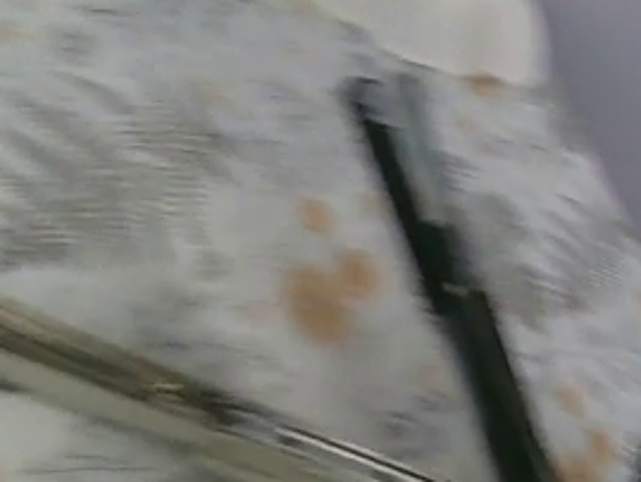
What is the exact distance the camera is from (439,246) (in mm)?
545

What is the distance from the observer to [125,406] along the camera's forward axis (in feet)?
1.248

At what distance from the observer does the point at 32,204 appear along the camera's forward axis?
41.2cm

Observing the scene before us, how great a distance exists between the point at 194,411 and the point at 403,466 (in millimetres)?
131

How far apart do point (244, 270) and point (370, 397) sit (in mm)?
93

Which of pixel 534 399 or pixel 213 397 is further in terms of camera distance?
pixel 534 399

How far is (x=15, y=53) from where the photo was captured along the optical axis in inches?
17.43

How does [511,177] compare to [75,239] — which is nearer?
[75,239]

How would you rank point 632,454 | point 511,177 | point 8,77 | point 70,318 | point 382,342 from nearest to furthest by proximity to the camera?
point 70,318 < point 8,77 < point 382,342 < point 632,454 < point 511,177

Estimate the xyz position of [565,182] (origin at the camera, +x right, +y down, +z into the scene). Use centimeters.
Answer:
(19.0, -4.6, 71.7)

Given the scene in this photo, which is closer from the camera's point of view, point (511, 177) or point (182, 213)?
point (182, 213)

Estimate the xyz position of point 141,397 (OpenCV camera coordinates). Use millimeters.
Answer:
(-71, 63, 380)

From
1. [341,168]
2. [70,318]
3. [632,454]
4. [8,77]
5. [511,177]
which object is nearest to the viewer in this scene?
[70,318]

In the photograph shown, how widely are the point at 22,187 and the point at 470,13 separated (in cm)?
38.6

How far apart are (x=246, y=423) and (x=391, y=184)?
199mm

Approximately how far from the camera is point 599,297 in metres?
0.679

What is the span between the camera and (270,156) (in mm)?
517

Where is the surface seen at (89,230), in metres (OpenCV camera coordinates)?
(-0.099, -0.003, 0.423)

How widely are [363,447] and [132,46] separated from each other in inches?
8.98

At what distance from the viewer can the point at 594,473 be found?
0.581 meters

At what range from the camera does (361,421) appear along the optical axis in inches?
18.63

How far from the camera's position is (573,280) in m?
0.665

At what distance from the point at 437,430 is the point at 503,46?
1.074ft
